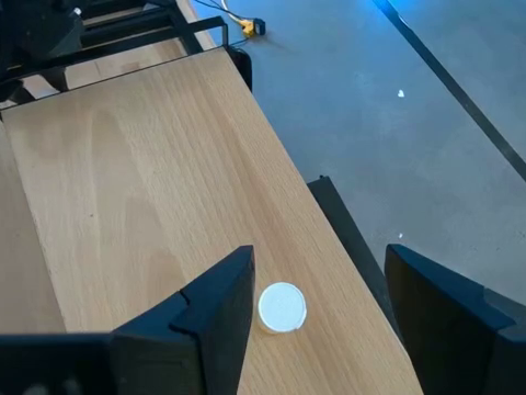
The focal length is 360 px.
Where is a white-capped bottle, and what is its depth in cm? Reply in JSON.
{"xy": [284, 307], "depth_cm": 19.3}
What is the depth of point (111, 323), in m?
0.23
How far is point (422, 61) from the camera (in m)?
1.81
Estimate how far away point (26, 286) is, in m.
0.37
